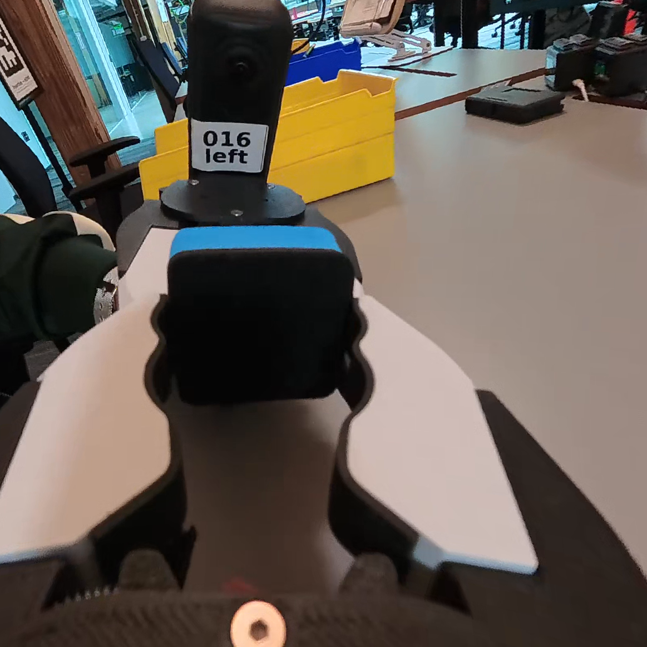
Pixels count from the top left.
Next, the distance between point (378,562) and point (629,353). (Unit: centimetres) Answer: 24.4
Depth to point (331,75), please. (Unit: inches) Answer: 32.7
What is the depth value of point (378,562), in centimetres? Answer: 6.3
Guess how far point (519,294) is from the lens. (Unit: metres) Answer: 0.315
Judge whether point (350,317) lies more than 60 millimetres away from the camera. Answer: yes
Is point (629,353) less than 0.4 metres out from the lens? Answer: yes
